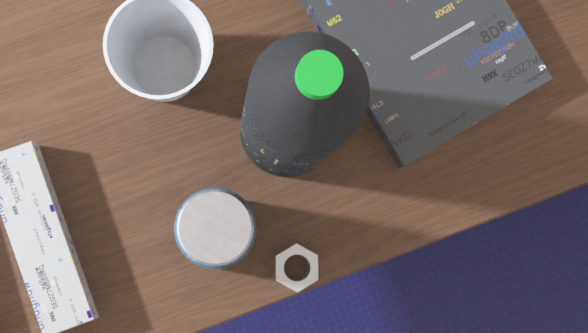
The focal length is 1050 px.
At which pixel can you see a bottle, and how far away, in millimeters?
(302, 103), 699 millimeters

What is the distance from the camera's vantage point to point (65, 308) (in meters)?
0.92

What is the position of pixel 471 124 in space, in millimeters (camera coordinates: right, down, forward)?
(164, -39, 965)

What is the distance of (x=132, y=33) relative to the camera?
93.2 centimetres

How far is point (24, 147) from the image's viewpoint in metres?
0.92

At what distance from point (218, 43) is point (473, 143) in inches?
10.22

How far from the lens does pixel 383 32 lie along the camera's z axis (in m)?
0.97

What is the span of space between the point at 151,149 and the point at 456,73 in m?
0.29

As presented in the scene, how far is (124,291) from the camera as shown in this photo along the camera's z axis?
3.141 feet

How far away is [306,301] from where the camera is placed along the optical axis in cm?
171.8

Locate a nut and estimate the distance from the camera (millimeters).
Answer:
(310, 275), 951 millimeters

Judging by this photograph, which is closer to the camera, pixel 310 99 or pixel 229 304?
pixel 310 99

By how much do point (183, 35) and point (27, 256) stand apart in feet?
0.79

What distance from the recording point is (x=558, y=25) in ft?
3.31

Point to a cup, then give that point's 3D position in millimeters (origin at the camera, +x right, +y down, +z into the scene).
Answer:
[158,47], at (-126, -111, 975)

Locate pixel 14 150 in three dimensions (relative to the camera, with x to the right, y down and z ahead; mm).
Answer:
(-246, -14, 923)

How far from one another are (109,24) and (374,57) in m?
0.25

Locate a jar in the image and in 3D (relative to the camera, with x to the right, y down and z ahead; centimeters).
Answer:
(215,228), at (-6.3, 4.9, 83.2)

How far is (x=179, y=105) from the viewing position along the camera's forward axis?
3.201ft

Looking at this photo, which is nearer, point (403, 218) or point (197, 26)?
point (197, 26)

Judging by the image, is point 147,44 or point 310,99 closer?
point 310,99
